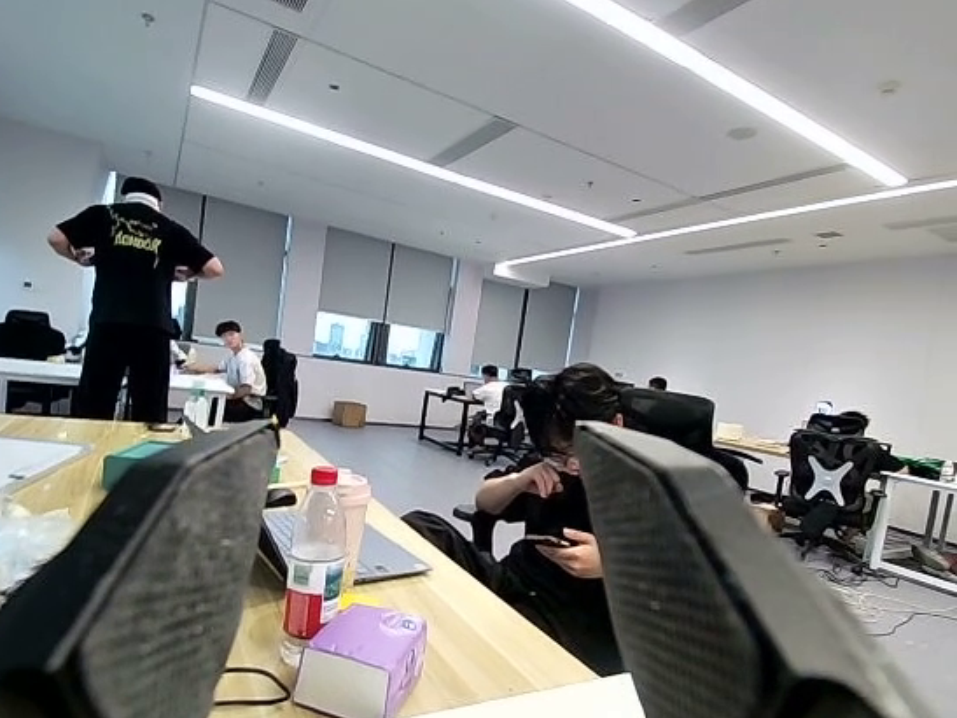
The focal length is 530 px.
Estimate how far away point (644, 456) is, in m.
0.074
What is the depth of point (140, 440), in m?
1.197
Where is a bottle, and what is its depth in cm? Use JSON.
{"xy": [317, 556], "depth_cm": 54.8}
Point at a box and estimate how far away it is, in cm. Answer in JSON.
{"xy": [364, 662], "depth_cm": 46.9}
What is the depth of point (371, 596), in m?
0.674
